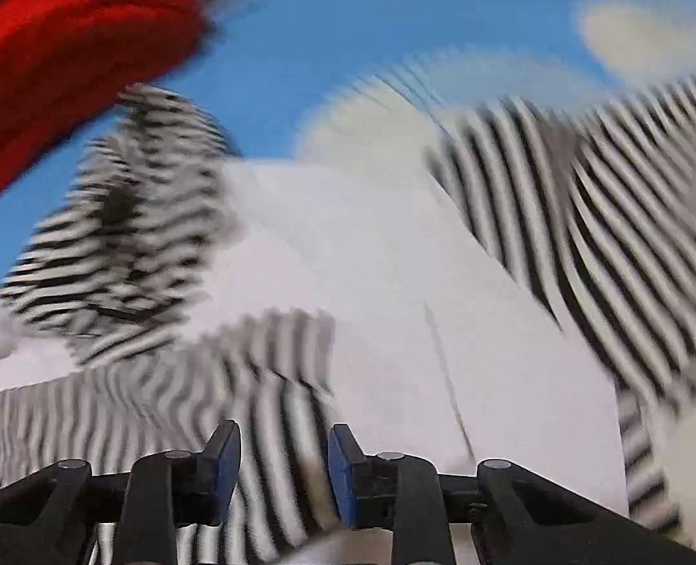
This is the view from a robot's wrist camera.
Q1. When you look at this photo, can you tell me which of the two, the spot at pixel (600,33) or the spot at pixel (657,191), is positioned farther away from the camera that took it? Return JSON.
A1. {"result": "spot at pixel (600,33)"}

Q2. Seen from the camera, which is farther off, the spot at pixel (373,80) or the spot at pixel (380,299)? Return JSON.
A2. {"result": "spot at pixel (373,80)"}

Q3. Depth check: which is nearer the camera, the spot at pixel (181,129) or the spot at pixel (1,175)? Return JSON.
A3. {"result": "spot at pixel (181,129)"}

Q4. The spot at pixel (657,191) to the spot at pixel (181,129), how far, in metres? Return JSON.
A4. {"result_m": 0.382}

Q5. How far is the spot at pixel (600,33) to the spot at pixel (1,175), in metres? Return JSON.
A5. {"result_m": 0.801}

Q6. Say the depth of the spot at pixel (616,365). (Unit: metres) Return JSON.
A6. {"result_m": 0.205}

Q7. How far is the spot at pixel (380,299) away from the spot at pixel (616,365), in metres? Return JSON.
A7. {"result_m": 0.132}

